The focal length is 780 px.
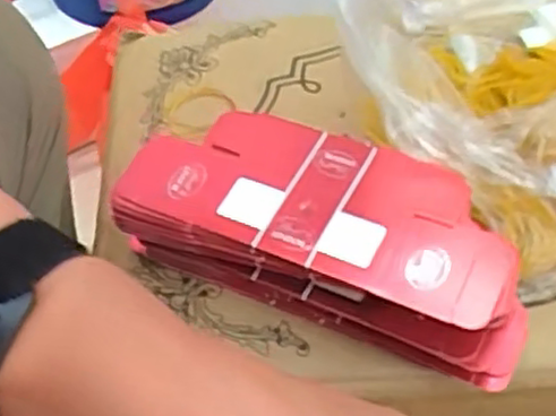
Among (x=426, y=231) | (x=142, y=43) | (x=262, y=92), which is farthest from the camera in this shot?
(x=142, y=43)

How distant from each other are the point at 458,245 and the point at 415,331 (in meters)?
0.04

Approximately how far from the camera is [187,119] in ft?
1.60

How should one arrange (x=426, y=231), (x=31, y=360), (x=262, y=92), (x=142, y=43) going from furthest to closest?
(x=142, y=43), (x=262, y=92), (x=426, y=231), (x=31, y=360)

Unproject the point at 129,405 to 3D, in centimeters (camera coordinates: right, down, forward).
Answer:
(-4.1, 5.5, 21.6)

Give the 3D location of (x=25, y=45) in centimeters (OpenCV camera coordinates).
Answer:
(-11.2, -7.2, 34.3)

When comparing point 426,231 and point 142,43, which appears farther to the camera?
point 142,43

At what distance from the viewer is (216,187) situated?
376mm

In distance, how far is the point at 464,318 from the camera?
326mm

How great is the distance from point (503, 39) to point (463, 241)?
0.711ft

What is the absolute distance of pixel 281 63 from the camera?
1.641ft

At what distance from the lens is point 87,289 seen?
0.23 meters

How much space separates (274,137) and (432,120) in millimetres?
78

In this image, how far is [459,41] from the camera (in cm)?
50.7

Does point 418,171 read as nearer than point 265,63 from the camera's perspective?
Yes

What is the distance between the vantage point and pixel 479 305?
1.086ft

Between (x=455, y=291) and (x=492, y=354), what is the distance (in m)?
0.03

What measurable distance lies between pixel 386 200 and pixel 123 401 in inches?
7.13

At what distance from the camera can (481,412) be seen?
1.251 ft

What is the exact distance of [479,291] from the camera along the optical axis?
1.093 feet

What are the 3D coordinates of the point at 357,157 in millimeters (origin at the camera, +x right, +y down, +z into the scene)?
(39, -24, 380)

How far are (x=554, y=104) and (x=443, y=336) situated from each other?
0.440ft

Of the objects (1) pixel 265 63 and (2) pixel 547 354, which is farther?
(1) pixel 265 63
